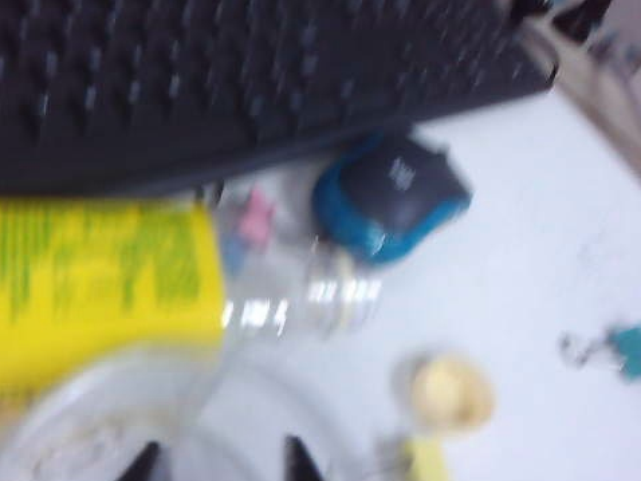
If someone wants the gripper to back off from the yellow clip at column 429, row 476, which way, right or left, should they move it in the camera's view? left
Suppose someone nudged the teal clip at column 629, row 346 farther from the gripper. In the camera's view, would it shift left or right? right
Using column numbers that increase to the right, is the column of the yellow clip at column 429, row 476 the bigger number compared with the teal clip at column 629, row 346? no
